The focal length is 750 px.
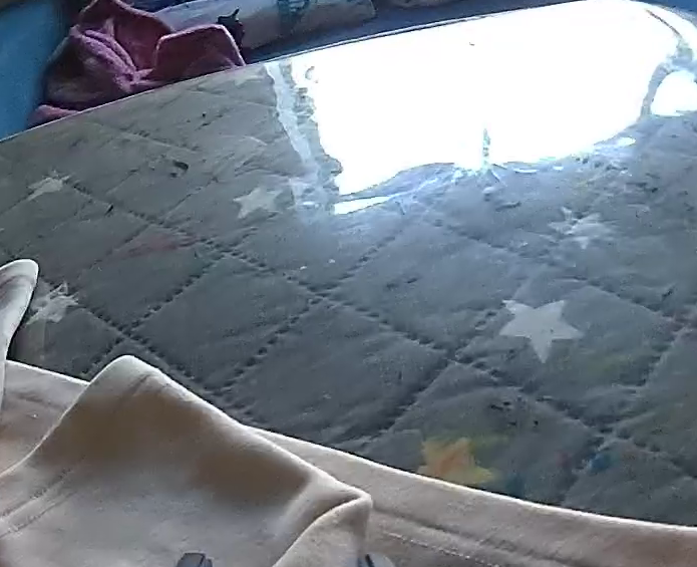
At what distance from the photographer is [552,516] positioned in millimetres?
166

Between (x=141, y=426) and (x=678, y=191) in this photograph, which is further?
(x=678, y=191)

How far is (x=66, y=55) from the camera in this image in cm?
137.9

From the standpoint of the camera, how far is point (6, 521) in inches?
7.20

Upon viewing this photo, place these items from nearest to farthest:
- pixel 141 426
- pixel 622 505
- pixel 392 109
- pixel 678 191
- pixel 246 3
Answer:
pixel 622 505
pixel 141 426
pixel 678 191
pixel 392 109
pixel 246 3

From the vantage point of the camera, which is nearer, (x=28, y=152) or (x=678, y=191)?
(x=678, y=191)

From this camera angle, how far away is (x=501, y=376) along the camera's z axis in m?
0.22

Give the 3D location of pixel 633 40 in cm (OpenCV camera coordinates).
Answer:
(16.3, -14.2, 38.9)

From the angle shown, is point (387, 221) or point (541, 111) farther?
point (541, 111)

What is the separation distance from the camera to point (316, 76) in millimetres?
420

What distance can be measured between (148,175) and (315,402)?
0.19m

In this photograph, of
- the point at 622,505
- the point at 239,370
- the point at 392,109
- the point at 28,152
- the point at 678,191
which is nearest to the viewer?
the point at 622,505

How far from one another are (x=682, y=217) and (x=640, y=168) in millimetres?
37

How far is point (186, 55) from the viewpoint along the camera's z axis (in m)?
1.28

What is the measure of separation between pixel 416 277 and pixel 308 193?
0.262 ft

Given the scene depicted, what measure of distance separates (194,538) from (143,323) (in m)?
0.11

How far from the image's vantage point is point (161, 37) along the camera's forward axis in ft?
4.20

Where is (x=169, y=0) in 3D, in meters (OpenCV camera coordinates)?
(-0.368, -0.619, 1.494)

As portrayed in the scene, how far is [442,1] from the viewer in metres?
1.48

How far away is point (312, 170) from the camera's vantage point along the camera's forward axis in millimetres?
334

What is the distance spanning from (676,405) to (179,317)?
0.17 meters

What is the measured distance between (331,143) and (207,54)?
40.12 inches

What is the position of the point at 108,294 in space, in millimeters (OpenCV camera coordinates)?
(-97, 3, 292)
